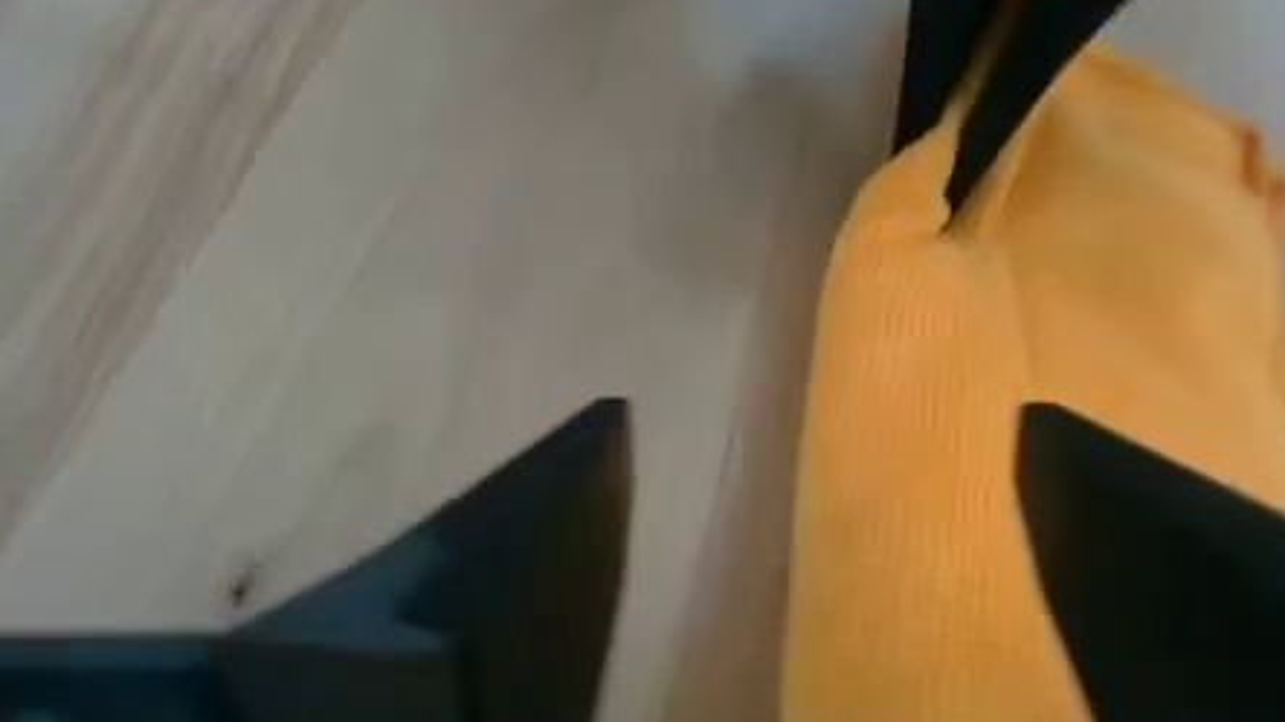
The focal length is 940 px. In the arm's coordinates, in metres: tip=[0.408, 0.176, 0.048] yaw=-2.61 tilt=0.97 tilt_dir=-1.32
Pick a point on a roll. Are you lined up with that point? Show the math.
Roll: at (920, 537)
Spot straight below the gripper: (648, 582)
Error right in the image ~ 0.040 m
Error up in the image ~ 0.007 m
Image right, in the arm's axes = (cos(yaw), sin(yaw)) = (cos(-2.61), sin(-2.61)) = (-0.862, -0.507)
Image up, in the arm's axes = (-sin(yaw), cos(yaw)) = (0.507, -0.862)
Move = error right * image right + error up * image up = 0.040 * (-0.862, -0.507) + 0.007 * (0.507, -0.862) = (-0.031, -0.026) m
New position = tip + move = (0.408, 0.176) + (-0.031, -0.026) = (0.377, 0.150) m
Length of the move = sqrt((-0.031)**2 + (-0.026)**2) = 0.040 m
Lined up (within 0.02 m)? 0.040 >= 0.02, so no
